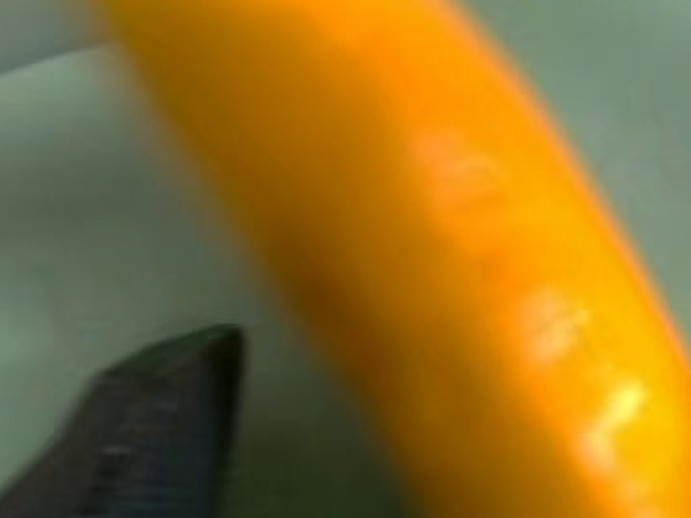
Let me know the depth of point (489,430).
7 centimeters.
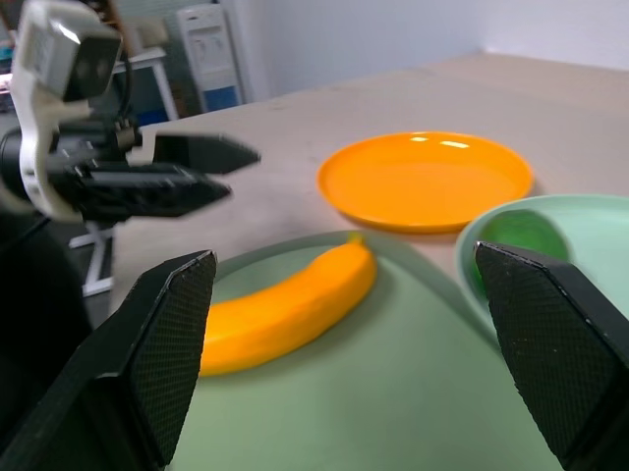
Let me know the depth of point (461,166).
40 centimeters.
